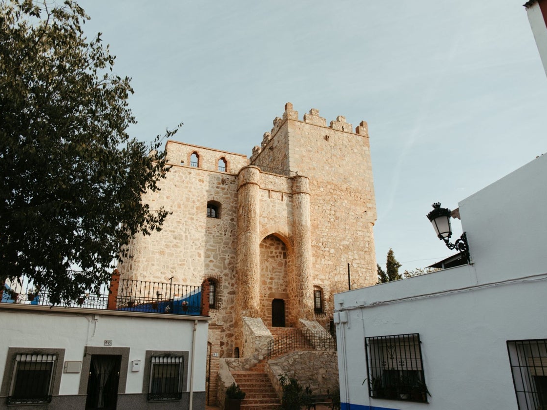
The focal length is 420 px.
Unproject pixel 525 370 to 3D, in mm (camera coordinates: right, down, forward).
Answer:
(4072, 2673, 6834)

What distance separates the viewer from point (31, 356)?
974cm

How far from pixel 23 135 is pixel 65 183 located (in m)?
1.12

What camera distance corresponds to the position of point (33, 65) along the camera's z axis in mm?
8567

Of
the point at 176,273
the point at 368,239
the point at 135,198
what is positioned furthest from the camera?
the point at 368,239

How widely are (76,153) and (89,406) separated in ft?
21.5

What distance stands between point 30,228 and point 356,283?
17783 mm

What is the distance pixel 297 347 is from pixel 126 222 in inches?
437

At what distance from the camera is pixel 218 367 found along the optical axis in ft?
48.7

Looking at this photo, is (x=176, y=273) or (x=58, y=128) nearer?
(x=58, y=128)

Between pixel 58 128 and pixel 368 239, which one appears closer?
pixel 58 128

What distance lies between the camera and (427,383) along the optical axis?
813 centimetres

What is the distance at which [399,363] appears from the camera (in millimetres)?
8962

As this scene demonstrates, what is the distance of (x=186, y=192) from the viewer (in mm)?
21105

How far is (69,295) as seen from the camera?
8698 mm

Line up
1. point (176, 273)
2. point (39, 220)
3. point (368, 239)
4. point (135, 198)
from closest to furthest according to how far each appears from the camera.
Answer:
point (39, 220), point (135, 198), point (176, 273), point (368, 239)

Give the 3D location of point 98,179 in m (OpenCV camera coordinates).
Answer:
(-3.56, -0.52, 8.63)

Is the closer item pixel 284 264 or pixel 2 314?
pixel 2 314

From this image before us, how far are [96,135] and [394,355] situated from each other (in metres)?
7.98

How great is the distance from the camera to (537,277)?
6716 millimetres

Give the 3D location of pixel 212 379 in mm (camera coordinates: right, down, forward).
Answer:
(-2070, 5968, 14435)

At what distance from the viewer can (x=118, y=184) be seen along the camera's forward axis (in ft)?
30.5

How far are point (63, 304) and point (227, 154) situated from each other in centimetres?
1442
